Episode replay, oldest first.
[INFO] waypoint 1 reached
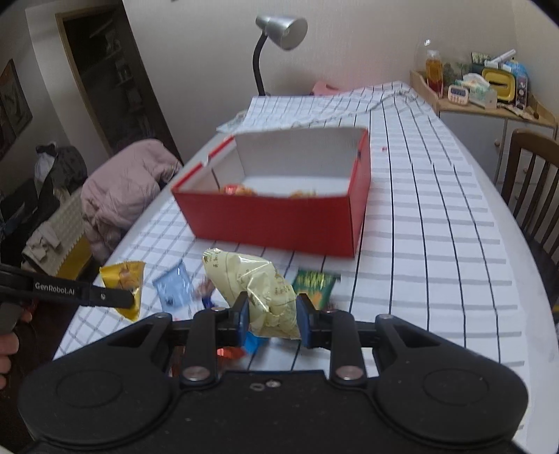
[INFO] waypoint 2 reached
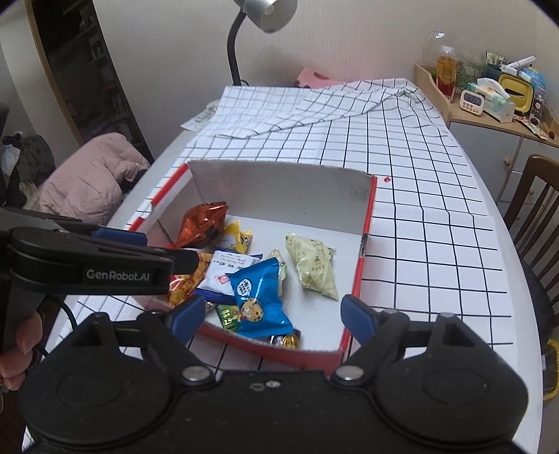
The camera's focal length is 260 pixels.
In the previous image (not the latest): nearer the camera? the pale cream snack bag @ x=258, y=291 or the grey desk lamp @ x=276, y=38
the pale cream snack bag
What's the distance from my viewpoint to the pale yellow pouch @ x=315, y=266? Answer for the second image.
29.0 centimeters
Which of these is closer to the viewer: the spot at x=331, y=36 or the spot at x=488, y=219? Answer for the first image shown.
the spot at x=488, y=219
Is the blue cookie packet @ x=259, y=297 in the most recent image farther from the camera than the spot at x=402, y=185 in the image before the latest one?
no
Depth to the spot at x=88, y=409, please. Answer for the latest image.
3.5 centimeters
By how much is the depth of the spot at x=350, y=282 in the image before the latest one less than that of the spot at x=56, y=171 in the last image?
47.9 centimeters
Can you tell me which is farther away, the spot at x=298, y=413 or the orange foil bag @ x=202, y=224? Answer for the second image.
the orange foil bag @ x=202, y=224
